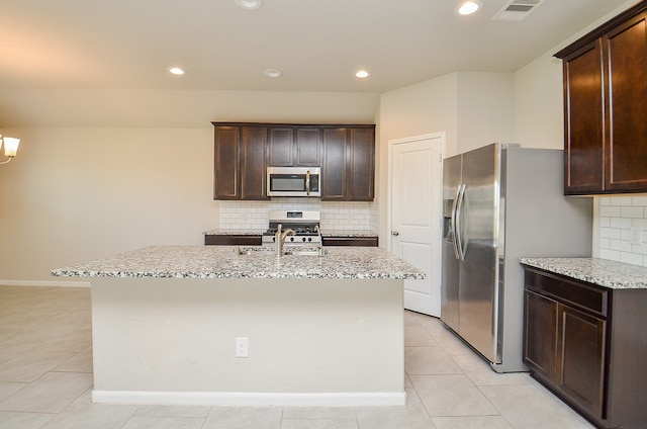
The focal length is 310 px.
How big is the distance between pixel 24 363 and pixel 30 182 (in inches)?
140

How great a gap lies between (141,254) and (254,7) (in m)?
1.97

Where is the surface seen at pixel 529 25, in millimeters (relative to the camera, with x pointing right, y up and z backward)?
(1676, 1536, -2557)

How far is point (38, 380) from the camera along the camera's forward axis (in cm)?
227

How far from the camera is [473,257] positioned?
271 cm

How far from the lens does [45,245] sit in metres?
4.86

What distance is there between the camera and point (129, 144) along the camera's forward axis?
15.8 ft

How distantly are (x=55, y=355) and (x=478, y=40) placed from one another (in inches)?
179

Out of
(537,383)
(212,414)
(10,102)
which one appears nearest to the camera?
(212,414)

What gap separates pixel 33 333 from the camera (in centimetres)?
312

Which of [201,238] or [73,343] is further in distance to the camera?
[201,238]

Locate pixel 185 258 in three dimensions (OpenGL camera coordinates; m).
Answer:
(-0.91, -0.29, -2.08)

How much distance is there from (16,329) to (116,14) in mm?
3231

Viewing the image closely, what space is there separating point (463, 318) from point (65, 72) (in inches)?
195

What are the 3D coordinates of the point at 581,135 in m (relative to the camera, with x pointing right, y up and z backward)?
(1.80, 0.55, -2.19)

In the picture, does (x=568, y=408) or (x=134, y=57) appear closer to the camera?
(x=568, y=408)

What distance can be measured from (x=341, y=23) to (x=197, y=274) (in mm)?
2209

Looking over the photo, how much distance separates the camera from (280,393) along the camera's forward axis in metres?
2.01

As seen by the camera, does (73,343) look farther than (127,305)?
Yes

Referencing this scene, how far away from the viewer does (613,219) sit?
2.31 metres

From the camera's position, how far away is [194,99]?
423cm

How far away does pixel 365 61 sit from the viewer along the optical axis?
10.5ft

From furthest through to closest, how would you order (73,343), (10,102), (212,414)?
(10,102) > (73,343) > (212,414)
